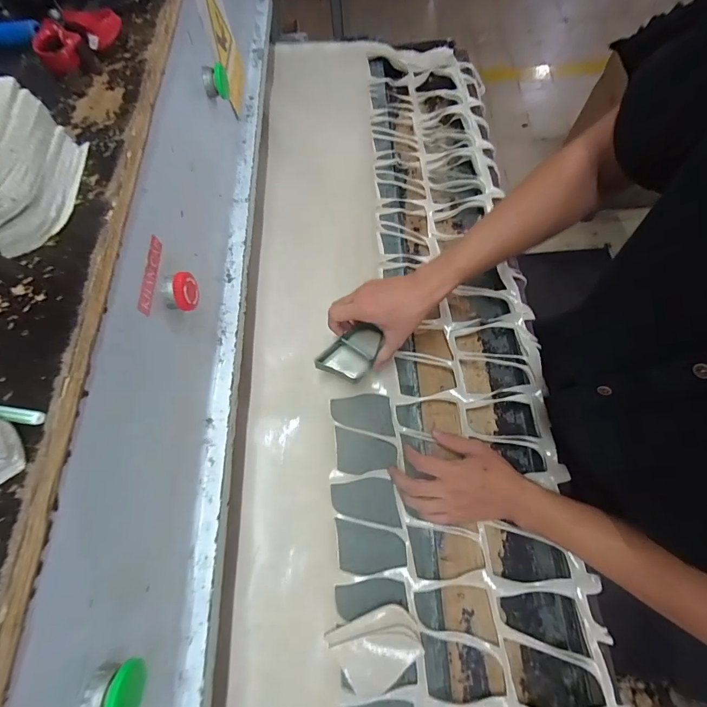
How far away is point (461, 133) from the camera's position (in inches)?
27.19

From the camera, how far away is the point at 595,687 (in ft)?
1.274

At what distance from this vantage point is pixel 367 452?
0.515m

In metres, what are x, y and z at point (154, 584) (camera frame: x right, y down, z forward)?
(-0.201, 0.233, 0.366)

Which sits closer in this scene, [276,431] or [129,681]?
[129,681]

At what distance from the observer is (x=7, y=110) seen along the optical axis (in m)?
0.258

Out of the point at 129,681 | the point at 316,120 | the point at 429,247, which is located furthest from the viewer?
the point at 316,120

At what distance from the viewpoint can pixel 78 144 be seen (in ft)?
1.042

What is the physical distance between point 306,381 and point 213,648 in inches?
12.84

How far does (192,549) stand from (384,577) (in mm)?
233

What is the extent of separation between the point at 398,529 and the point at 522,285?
405 mm

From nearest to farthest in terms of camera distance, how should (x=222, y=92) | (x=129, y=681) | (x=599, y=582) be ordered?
1. (x=129, y=681)
2. (x=599, y=582)
3. (x=222, y=92)

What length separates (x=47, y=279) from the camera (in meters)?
0.268

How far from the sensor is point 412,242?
64.0cm

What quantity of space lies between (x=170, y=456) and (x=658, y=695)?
1776mm

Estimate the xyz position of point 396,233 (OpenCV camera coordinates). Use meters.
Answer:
(0.075, -0.209, 0.633)

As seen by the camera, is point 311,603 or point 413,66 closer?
point 311,603

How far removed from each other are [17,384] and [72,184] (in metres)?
0.172

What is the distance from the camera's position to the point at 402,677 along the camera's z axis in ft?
1.392

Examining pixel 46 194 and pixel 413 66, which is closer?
pixel 46 194

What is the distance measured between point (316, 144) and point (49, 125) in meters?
0.499

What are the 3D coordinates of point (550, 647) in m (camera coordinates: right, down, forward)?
(0.225, 0.335, 0.414)

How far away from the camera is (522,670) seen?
42.1 centimetres
